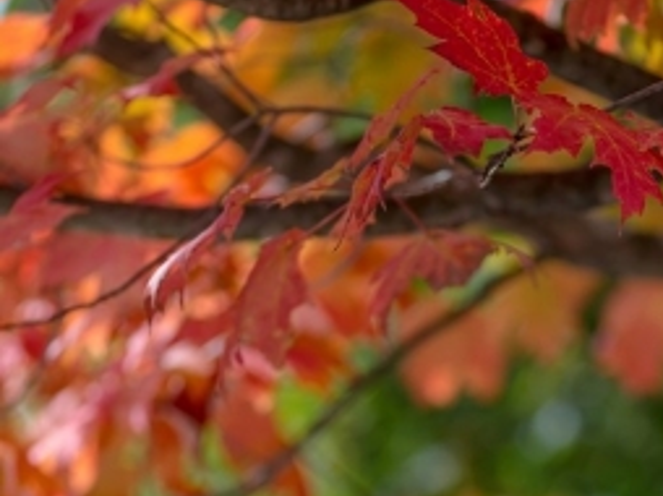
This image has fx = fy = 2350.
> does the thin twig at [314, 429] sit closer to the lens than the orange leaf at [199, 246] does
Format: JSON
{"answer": false}
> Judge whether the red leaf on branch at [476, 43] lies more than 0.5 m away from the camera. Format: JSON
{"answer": true}
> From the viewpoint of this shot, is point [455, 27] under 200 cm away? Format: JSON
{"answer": true}
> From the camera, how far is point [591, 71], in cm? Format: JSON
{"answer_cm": 121.6}
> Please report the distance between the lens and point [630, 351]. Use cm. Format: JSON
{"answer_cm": 212.1}
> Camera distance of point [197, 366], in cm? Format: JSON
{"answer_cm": 168.5}
